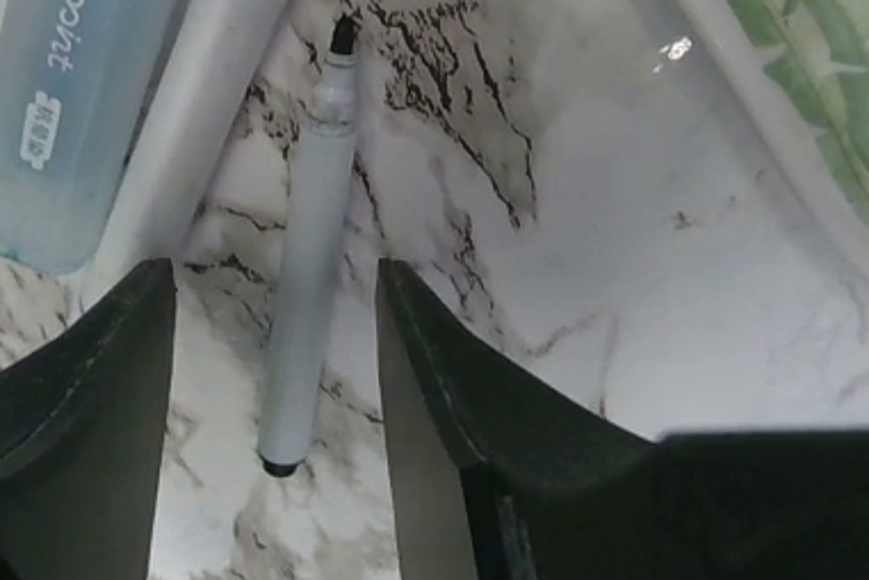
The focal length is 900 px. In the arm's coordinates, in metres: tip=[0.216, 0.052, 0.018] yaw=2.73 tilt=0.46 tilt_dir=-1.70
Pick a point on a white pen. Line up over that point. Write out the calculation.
White pen: pixel (329, 133)
Where the gripper would land: (278, 268)
Offset right in the picture ~ 0.009 m
Offset up in the picture ~ 0.027 m
Picture right, in the arm's axes = (cos(yaw), sin(yaw)) = (cos(2.73), sin(2.73)) = (-0.916, 0.400)
Picture up, in the arm's axes = (-sin(yaw), cos(yaw)) = (-0.400, -0.916)
Move = offset right * picture right + offset up * picture up = 0.009 * (-0.916, 0.400) + 0.027 * (-0.400, -0.916) = (-0.019, -0.021) m
Target = tip + move = (0.216, 0.052) + (-0.019, -0.021) = (0.197, 0.031) m
Length of the move = sqrt((-0.019)**2 + (-0.021)**2) = 0.028 m
Lined up to begin with (within 0.02 m)? 0.028 >= 0.02, so no
